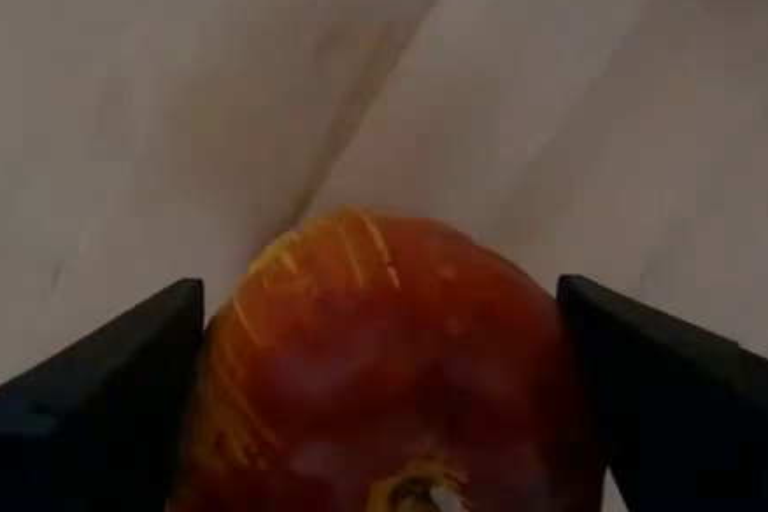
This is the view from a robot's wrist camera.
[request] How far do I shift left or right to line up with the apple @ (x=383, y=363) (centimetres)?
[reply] In the left-right direction, the apple @ (x=383, y=363) is displaced from the claw by 0.4 cm to the left.
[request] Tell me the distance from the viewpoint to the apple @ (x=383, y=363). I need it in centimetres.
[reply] In camera coordinates, the apple @ (x=383, y=363) has a depth of 7.3 cm.
